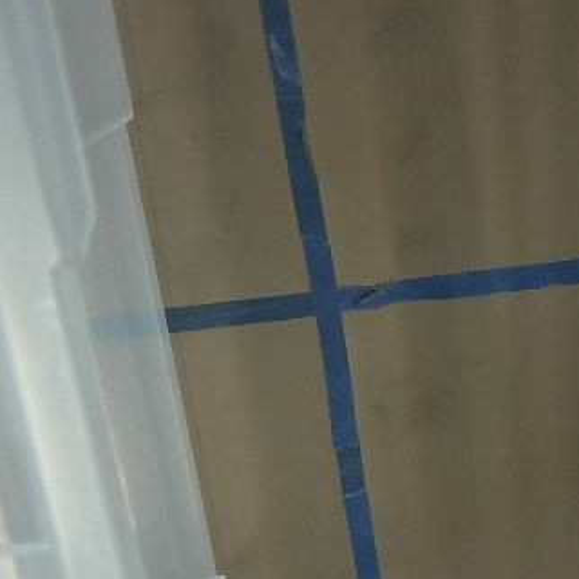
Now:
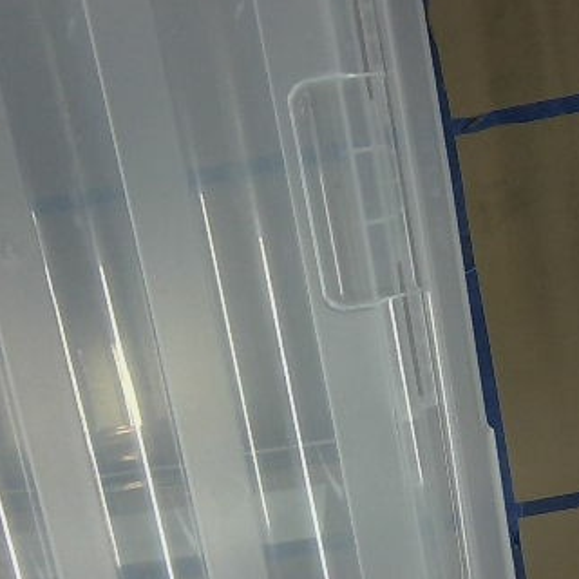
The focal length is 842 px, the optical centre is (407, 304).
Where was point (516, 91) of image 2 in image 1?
[438, 254]
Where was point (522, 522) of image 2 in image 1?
out of view
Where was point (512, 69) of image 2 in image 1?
[435, 222]
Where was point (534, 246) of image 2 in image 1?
[452, 467]
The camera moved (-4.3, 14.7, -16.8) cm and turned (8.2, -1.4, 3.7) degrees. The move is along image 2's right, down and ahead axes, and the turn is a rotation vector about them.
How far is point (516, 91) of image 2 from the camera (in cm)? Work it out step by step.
Same point in image 1: (438, 254)
Lens distortion: small
Without the rotation = (438, 254) rotated by (-8.2, 1.4, -3.7) degrees = (459, 372)
Parallax in y = 372 - 91 = 281 px
Pixels from centre = 372 - 304 = 68 px
Depth = (focal length · move down - pixels from centre · move ahead) / parallax = (842 · 14.7 - 68 · (-16.8)) / 281 = (12377.4 - (-1142.4)) / 281 = 13519.8 / 281 = 48.1 cm
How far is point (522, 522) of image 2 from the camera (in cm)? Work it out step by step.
Same point in image 1: out of view, so can't triangulate
Depth ≈ 52.9 cm
